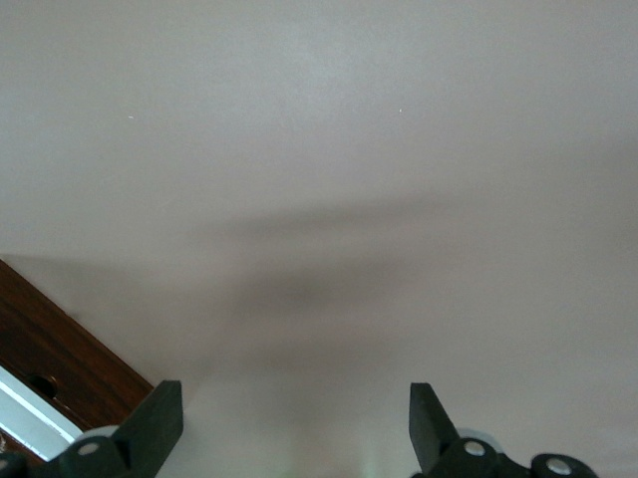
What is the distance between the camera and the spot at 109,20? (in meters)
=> Measured from the camera, the spot at 109,20 is 0.449 meters away.
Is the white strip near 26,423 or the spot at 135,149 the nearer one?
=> Weighing the white strip near 26,423 against the spot at 135,149 for camera distance, the nearer is the white strip near 26,423.
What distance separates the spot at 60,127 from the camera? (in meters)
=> Relative to the camera, the spot at 60,127 sits at a depth of 0.485 meters.
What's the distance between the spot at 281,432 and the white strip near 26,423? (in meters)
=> The white strip near 26,423 lies at a distance from the spot at 281,432 of about 0.350 meters.
